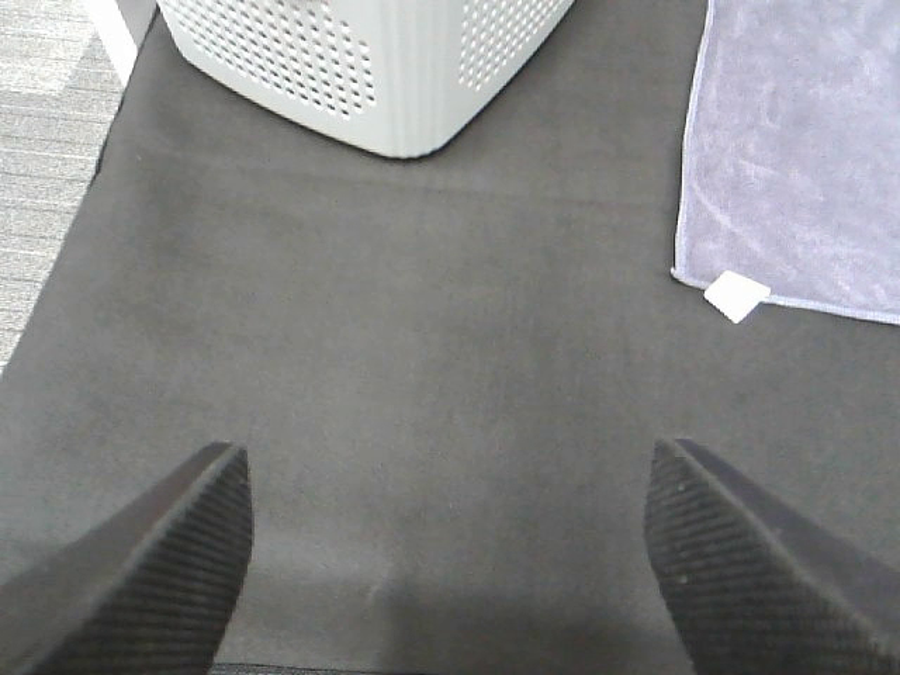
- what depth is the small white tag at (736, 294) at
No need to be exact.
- 42 centimetres
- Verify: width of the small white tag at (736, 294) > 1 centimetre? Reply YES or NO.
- YES
